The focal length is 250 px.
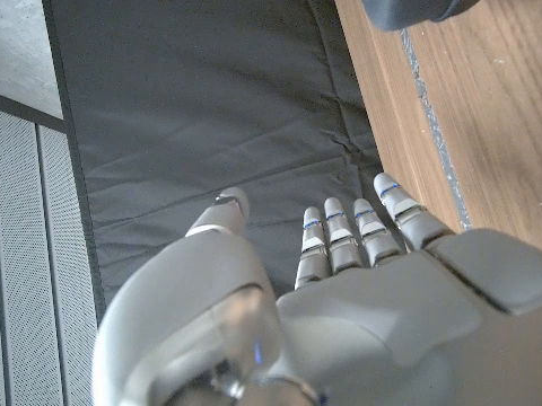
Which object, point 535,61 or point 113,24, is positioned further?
point 113,24

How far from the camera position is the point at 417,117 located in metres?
0.276

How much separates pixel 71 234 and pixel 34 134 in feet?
1.799

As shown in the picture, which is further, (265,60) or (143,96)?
(143,96)

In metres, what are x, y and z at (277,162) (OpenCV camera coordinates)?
(0.017, -0.080, 0.550)

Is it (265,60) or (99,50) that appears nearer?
(265,60)

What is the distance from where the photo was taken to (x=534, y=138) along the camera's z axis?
0.422 feet

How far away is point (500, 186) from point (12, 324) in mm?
1584

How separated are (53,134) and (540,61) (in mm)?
1973

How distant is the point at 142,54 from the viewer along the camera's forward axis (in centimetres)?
68.3

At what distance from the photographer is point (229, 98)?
1.954 ft

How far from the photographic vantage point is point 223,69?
60.7 centimetres

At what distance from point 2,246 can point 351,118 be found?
57.51 inches

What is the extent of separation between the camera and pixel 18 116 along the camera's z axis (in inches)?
56.50

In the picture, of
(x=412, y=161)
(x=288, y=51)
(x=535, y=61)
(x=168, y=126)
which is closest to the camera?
(x=535, y=61)

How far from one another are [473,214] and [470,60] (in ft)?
0.386

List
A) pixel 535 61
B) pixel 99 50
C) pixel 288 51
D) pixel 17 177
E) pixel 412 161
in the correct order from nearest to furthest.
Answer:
pixel 535 61
pixel 412 161
pixel 288 51
pixel 99 50
pixel 17 177

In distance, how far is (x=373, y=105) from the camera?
1.484 feet

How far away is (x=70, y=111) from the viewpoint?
0.742 metres

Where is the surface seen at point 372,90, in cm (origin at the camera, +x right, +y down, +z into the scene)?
(18.2, -18.4, 43.5)

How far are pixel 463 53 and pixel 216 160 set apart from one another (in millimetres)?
497

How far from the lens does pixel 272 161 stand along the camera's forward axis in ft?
1.813

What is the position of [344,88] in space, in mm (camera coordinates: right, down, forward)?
(164, -229, 539)
